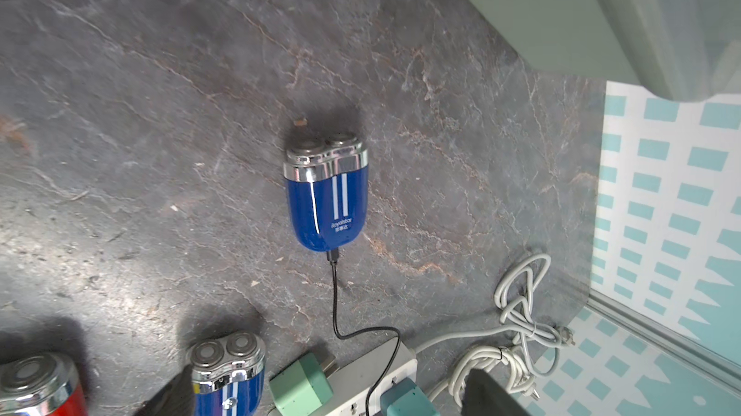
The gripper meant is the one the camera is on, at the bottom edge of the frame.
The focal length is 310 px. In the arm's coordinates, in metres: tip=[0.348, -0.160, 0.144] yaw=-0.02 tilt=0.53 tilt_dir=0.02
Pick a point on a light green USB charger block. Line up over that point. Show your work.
Light green USB charger block: at (299, 386)
Where the gripper would land: (224, 224)
Error right in the image: about 0.038 m
Error up in the image: about -0.143 m
Image right, in the arm's axes = (cos(yaw), sin(yaw)) = (cos(-0.02), sin(-0.02)) = (1.000, -0.020)
Image up, in the arm's axes = (-sin(yaw), cos(yaw)) = (0.020, 1.000)
Move = error right * image right + error up * image up = 0.038 * (1.000, -0.020) + (-0.143) * (0.020, 1.000) = (0.035, -0.144) m
New position = tip + move = (0.348, -0.160) + (0.035, -0.144) = (0.383, -0.304) m
Distance to move = sqrt(0.035^2 + (-0.144)^2) = 0.148 m
Already lined up (within 0.02 m)? 0.148 >= 0.02, so no
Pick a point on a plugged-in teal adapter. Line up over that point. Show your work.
Plugged-in teal adapter: at (409, 409)
Where the gripper would land: (224, 224)
Error right in the image: about 0.136 m
Error up in the image: about -0.199 m
Image right, in the arm's axes = (cos(yaw), sin(yaw)) = (cos(-0.02), sin(-0.02)) = (1.000, -0.020)
Image up, in the arm's axes = (-sin(yaw), cos(yaw)) = (0.020, 1.000)
Move = error right * image right + error up * image up = 0.136 * (1.000, -0.020) + (-0.199) * (0.020, 1.000) = (0.132, -0.202) m
New position = tip + move = (0.348, -0.160) + (0.132, -0.202) = (0.480, -0.362) m
Distance to move = sqrt(0.132^2 + (-0.202)^2) = 0.241 m
Already lined up (within 0.02 m)? 0.241 >= 0.02, so no
